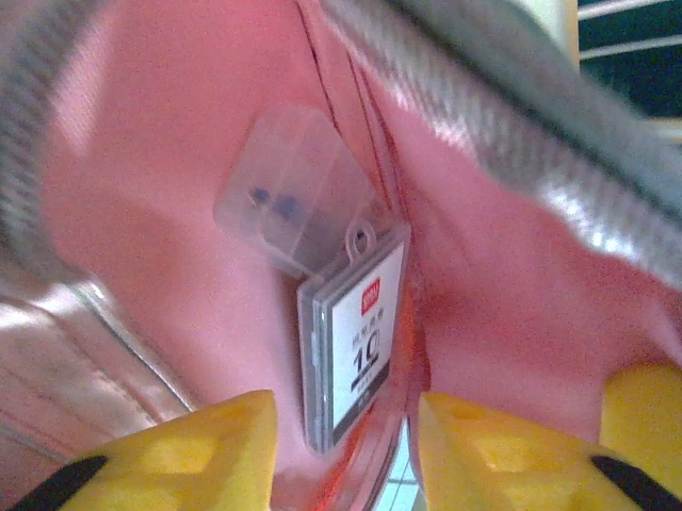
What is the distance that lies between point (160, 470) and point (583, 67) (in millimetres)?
605

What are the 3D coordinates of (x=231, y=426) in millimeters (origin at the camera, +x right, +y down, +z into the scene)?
(-19, 29, 73)

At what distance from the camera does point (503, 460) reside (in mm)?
72

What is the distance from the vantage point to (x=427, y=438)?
7.8 centimetres

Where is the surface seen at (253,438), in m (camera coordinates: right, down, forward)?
(-0.014, 0.030, 0.070)

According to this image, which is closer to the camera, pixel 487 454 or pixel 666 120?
pixel 487 454

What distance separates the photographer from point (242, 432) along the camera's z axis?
71mm

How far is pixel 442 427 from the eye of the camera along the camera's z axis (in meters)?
0.073

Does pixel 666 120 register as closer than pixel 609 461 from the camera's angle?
No

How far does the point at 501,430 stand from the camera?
72mm

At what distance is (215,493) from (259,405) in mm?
27

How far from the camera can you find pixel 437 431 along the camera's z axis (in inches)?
2.88

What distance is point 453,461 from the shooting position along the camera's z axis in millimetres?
63

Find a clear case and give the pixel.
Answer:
(357, 341)

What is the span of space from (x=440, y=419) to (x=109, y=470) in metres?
0.054

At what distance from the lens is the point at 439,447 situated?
0.231 ft

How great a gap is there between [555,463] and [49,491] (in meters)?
0.071
